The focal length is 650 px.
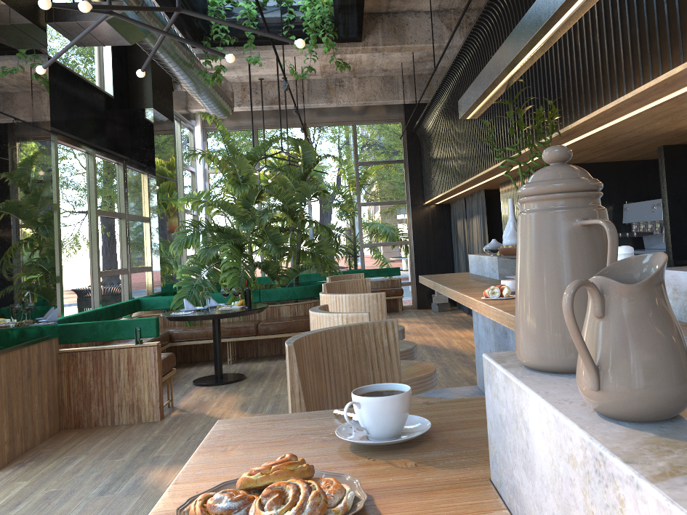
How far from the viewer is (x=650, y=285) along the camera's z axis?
1.49 ft

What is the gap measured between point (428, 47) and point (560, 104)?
178 inches

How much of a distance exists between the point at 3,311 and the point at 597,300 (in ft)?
16.4

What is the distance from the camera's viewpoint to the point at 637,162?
6398 mm

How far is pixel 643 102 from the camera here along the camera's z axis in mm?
3405

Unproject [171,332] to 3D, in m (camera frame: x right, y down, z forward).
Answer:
(-2.01, 0.87, 7.98)

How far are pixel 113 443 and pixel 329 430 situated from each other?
4.45 meters

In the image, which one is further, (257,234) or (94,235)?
(257,234)

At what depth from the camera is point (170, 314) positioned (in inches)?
268

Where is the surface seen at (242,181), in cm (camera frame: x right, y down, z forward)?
(-141, -107, 920)

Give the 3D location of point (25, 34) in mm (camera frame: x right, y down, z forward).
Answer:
(-2470, -1742, 5169)

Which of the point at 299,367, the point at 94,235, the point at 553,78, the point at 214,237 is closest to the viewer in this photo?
the point at 299,367

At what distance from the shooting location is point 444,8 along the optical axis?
8395 mm

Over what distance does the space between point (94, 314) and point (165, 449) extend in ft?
8.82

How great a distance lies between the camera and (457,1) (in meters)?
8.17

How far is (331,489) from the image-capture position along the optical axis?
73 cm

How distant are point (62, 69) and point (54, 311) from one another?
253cm

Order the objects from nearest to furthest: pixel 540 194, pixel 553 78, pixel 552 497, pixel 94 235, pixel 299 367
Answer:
pixel 552 497 → pixel 540 194 → pixel 299 367 → pixel 553 78 → pixel 94 235

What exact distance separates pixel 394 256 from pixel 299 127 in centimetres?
316

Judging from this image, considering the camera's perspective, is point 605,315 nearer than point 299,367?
Yes

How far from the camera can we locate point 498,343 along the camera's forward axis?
14.2ft

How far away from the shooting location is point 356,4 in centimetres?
712

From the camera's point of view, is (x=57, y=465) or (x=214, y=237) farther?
(x=214, y=237)
